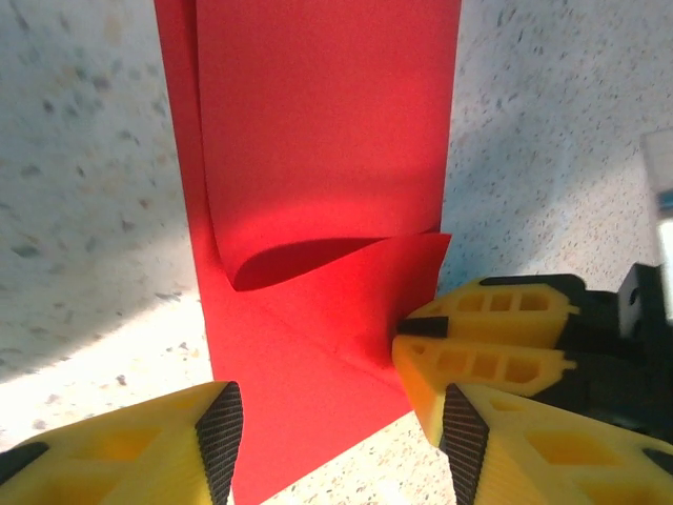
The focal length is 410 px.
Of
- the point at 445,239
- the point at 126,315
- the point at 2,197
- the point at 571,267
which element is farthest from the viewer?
the point at 571,267

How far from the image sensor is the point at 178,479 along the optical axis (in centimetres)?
6.1

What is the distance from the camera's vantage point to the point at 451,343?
15.0 cm

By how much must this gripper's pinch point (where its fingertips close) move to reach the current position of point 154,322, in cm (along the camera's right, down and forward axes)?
(-5.1, -1.5, 1.9)

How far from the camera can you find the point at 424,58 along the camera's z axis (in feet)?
0.462

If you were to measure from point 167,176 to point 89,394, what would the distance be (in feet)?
0.200

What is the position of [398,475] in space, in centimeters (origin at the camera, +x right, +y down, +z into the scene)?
(3.2, 11.5, 21.0)

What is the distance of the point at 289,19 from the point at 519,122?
12.3 centimetres

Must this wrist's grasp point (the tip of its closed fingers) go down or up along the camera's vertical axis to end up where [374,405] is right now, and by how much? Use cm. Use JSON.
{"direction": "down", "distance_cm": 3.4}

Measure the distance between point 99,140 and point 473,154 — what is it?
0.456ft

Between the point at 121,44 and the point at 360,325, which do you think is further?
the point at 360,325

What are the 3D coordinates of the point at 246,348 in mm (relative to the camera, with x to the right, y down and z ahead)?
(-29, 31, 132)

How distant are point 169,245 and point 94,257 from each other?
1.8 cm

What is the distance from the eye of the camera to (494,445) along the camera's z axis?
0.214 feet

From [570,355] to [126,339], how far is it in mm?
132

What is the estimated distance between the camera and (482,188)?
183 millimetres

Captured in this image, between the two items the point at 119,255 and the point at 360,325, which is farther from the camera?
the point at 360,325

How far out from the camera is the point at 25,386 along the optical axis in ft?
0.321

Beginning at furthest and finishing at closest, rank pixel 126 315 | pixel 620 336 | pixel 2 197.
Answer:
1. pixel 620 336
2. pixel 126 315
3. pixel 2 197

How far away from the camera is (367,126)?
13.5 cm

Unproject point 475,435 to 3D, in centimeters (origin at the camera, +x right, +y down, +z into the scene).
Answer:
(2.5, 3.3, 7.4)

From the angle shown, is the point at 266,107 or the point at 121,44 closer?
the point at 121,44

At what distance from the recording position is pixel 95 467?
0.057 meters

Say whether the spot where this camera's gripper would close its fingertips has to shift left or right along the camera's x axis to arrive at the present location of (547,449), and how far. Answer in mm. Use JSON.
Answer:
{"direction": "right", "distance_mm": 35}

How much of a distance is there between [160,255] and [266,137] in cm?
4.3

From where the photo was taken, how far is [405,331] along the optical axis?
16.6 cm

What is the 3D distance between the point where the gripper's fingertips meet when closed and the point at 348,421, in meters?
0.089
